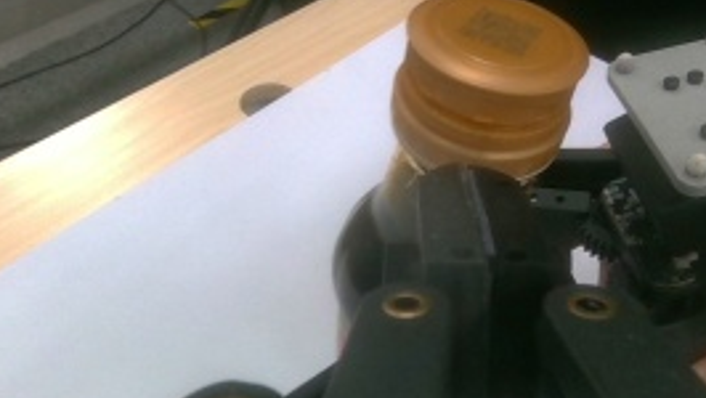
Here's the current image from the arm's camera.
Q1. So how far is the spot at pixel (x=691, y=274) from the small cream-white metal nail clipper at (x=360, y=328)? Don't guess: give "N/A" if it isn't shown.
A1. N/A

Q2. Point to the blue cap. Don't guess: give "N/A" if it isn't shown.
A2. N/A

